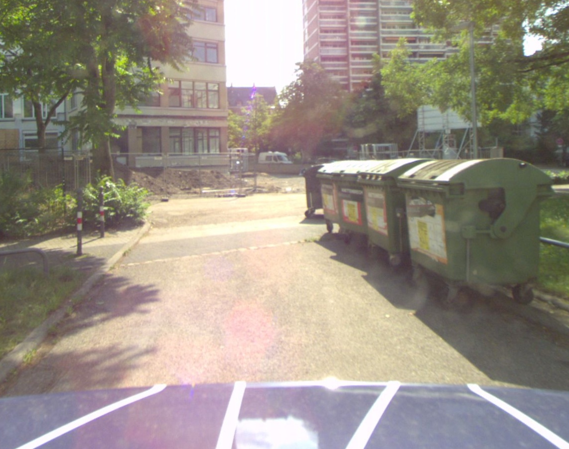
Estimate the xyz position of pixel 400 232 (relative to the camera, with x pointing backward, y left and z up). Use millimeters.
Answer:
(-5492, -1310, -68)

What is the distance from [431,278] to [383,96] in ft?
125

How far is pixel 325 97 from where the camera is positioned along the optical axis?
162ft

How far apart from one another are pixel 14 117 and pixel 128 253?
1469 inches

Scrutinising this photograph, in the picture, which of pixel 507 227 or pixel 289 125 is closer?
pixel 507 227

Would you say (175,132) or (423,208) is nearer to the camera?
(423,208)

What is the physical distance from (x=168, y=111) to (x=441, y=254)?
118 feet

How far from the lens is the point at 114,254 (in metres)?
7.98

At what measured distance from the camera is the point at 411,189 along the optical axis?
212 inches

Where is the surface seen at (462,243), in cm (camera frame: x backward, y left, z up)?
(-418, -152, -14)

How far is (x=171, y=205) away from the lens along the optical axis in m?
17.8

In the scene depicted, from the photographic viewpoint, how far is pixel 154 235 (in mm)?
10257

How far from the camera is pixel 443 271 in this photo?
16.3 ft

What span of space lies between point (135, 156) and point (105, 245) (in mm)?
29383

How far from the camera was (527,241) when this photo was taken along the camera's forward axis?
3.36m

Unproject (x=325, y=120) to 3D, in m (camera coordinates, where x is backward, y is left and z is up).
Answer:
(-48.54, -4.31, 11.30)

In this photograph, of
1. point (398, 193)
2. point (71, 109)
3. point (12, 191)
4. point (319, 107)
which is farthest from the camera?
point (319, 107)

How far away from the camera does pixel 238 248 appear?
9.23 metres

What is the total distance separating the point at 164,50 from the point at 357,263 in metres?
5.04

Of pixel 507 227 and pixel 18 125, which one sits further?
pixel 18 125

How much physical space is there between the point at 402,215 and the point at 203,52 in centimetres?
3984

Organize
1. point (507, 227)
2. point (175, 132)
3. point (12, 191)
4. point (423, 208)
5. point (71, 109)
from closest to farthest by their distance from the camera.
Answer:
point (507, 227)
point (423, 208)
point (12, 191)
point (71, 109)
point (175, 132)

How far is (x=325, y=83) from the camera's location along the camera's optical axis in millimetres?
49369
